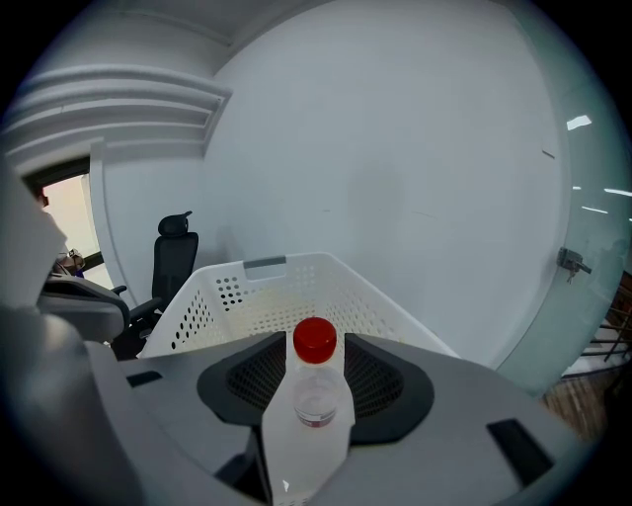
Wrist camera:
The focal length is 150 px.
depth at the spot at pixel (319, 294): 320 millimeters
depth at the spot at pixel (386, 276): 664 millimeters
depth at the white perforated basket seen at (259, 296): 285 millimeters
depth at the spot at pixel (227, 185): 1062 millimeters
